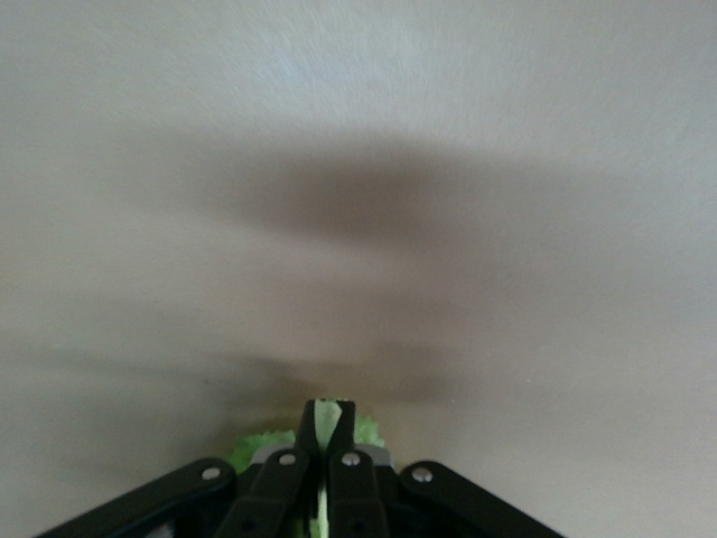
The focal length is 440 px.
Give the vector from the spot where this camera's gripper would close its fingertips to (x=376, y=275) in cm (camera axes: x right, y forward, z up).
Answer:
(1.7, 1.7, 5.8)

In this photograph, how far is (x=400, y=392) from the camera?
0.653ft

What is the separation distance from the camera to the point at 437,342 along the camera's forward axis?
19.1cm

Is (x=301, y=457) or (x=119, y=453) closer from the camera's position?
(x=301, y=457)

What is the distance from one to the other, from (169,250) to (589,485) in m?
0.231

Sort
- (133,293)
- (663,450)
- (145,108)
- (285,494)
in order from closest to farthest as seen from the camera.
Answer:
(285,494) < (145,108) < (133,293) < (663,450)

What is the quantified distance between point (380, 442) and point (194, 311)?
3.99 inches

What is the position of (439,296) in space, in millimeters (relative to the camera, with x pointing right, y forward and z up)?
(33, 184, -11)

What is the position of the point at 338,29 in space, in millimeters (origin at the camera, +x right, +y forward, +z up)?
(-8, 152, 85)

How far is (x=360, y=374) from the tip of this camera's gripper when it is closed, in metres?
0.036

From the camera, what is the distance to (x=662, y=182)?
0.553ft

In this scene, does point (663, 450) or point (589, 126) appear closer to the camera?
point (589, 126)

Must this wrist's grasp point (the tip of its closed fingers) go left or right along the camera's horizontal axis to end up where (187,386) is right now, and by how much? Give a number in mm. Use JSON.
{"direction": "left", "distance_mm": 69}

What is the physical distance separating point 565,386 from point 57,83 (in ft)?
0.795

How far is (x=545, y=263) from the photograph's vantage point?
0.179m

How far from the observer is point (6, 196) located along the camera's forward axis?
17.1cm

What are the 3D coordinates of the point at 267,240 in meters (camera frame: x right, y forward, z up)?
(-0.038, 0.176, 0.012)

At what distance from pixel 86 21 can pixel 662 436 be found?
0.300 meters

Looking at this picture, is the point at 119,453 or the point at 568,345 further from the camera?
the point at 119,453

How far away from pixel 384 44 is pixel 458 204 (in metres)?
0.065

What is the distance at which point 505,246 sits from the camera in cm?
17.7

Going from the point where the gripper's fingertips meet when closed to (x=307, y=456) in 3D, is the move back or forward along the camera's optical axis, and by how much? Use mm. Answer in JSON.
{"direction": "back", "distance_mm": 42}

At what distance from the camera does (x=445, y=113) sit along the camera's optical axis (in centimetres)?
16.1

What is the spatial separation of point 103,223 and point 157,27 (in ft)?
0.255

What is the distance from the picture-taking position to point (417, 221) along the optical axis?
0.174 m

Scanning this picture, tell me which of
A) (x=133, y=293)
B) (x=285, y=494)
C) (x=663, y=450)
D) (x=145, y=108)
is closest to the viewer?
(x=285, y=494)

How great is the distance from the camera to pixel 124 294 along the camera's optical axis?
18.4 centimetres
